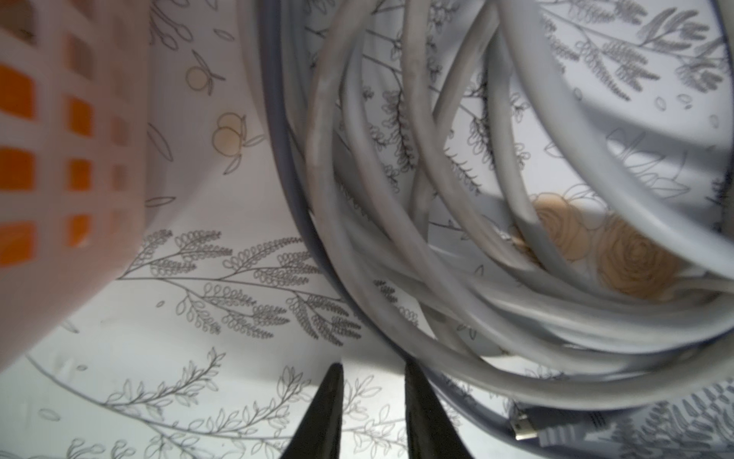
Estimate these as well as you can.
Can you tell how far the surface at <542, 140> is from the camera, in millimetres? Maybe 94 millimetres.
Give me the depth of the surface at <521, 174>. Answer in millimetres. It's 90 millimetres away.
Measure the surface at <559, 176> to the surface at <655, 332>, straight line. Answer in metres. Estimated: 0.053 metres.
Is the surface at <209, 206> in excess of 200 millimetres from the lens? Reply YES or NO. NO
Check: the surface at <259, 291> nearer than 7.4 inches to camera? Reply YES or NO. YES
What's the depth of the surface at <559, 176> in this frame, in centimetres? Close to 9.6 centimetres.
